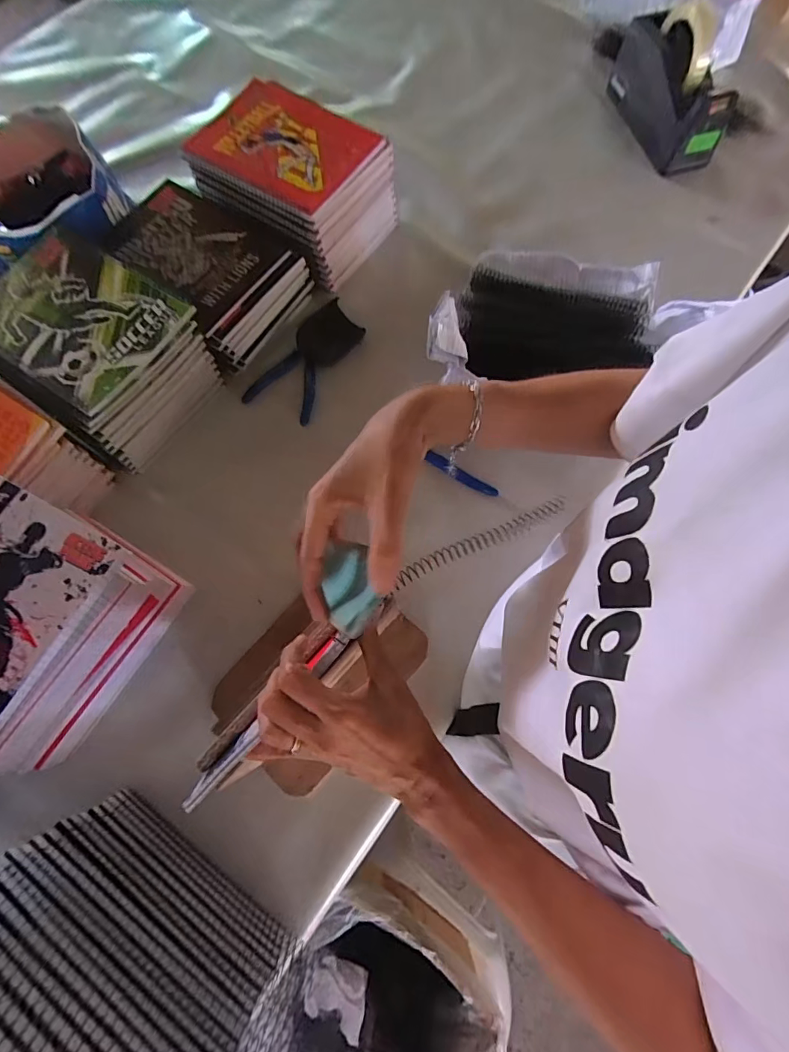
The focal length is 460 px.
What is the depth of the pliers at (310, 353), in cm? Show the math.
Edges: (335, 298), (247, 404)
Real size across the view ≈ 17.1 cm
Apparent size = √((335 - 247)² + (404 - 298)²) = 138 px
Depth = focal length × real size / apparent size = 460 × 17.1 / 138 = 57.0 cm
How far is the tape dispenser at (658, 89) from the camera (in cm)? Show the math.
Edges: (625, 28), (711, 158)
Real size across the view ≈ 22.5 cm
Apparent size = √((711 - 625)² + (158 - 28)²) = 156 px
Depth = focal length × real size / apparent size = 460 × 22.5 / 156 = 66.3 cm
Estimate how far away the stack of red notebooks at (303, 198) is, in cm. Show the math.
Edges: (223, 110), (387, 237)
Real size across the view ≈ 27.1 cm
Apparent size = √((387 - 223)² + (237 - 110)²) = 207 px
Depth = focal length × real size / apparent size = 460 × 27.1 / 207 = 60.2 cm
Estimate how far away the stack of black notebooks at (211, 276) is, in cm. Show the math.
Edges: (150, 194), (275, 330)
Real size across the view ≈ 23.1 cm
Apparent size = √((275 - 150)² + (330 - 194)²) = 185 px
Depth = focal length × real size / apparent size = 460 × 23.1 / 185 = 57.4 cm
